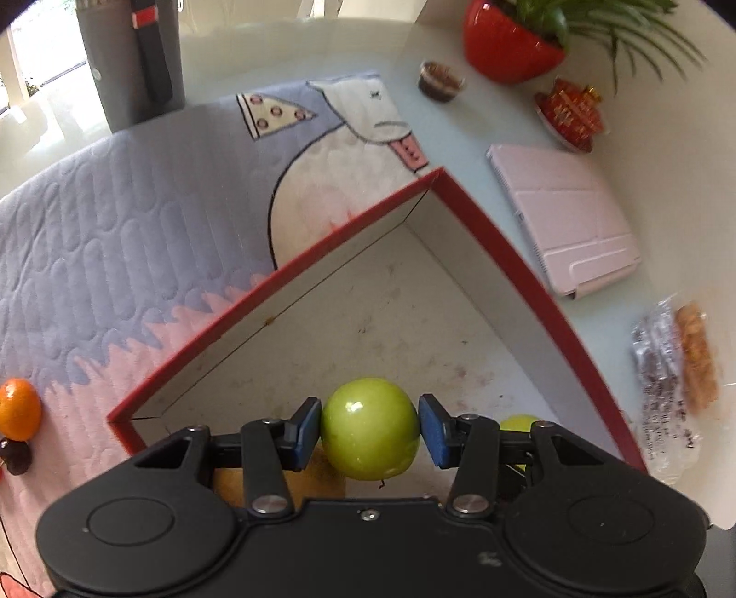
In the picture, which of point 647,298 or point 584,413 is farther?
point 647,298

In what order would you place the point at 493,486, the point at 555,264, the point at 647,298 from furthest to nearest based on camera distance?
the point at 647,298, the point at 555,264, the point at 493,486

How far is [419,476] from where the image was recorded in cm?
20.4

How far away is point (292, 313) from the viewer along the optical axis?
0.205 meters

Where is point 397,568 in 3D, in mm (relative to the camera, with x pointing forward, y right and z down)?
(45, 4, 40)

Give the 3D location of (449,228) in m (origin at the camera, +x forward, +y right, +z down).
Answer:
(0.214, 0.052, -0.060)

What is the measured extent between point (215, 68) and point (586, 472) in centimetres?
41.3

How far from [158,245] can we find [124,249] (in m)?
0.026

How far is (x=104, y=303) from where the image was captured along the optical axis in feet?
0.555

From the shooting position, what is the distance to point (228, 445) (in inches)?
3.59

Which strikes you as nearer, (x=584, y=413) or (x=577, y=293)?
(x=584, y=413)

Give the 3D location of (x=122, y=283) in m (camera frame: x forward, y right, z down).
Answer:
(0.176, -0.157, -0.024)

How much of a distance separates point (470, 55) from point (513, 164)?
0.218 m

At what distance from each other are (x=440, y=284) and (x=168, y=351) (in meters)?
0.186

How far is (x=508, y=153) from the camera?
0.327 m

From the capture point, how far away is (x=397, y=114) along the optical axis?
0.250 meters

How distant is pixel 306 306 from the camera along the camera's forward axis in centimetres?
20.9

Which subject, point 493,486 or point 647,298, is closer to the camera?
point 493,486

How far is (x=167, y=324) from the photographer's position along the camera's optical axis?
18.1cm

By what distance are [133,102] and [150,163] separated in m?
0.068

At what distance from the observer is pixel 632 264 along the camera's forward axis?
14.35 inches

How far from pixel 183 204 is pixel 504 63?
44.4cm

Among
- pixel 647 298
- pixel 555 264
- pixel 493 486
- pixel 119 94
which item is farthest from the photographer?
pixel 647 298
